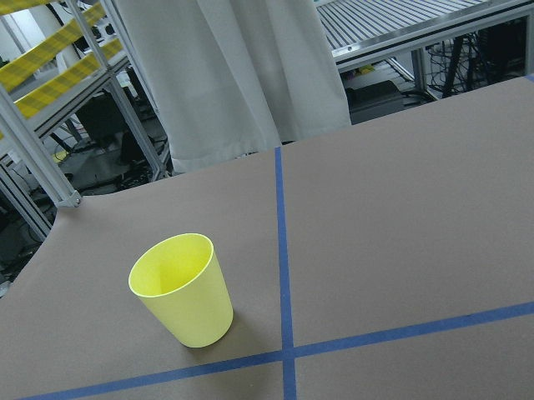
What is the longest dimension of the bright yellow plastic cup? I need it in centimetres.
10.4
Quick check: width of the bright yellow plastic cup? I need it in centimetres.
6.9
